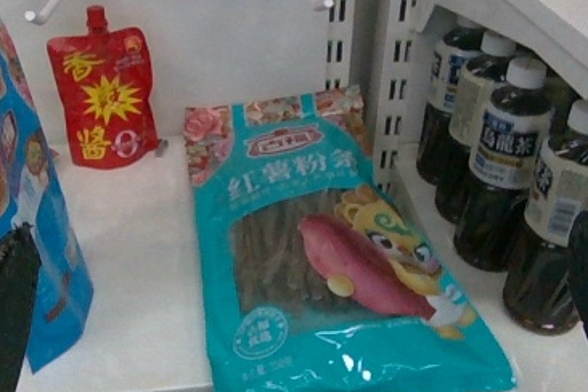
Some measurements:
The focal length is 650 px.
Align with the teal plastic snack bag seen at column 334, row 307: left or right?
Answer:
Easy: right.
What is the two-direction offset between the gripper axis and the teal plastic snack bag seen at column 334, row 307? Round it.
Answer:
You'd move 0.06 metres to the right and 0.29 metres down.
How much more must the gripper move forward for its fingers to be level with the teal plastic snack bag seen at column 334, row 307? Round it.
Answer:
Roughly 0.25 metres.
